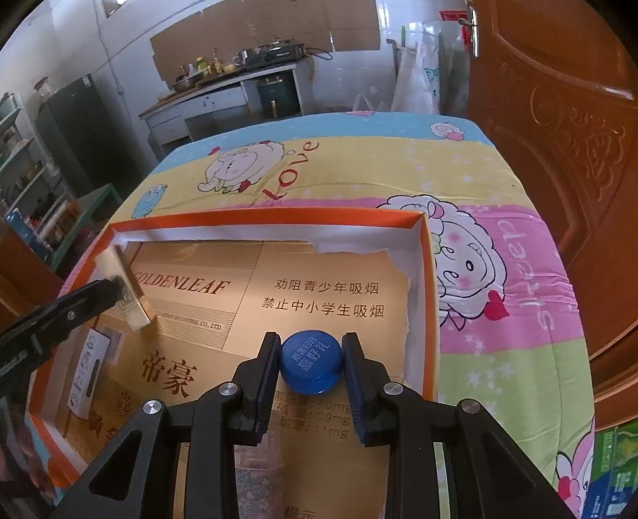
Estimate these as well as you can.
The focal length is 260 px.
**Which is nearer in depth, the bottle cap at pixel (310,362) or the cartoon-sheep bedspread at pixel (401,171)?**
bottle cap

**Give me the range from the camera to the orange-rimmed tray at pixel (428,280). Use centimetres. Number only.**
11.9

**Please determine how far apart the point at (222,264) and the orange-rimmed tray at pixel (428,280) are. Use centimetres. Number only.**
14.0

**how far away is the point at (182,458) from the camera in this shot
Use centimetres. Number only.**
9.4

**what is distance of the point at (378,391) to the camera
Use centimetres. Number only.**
7.6

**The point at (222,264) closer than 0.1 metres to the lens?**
no

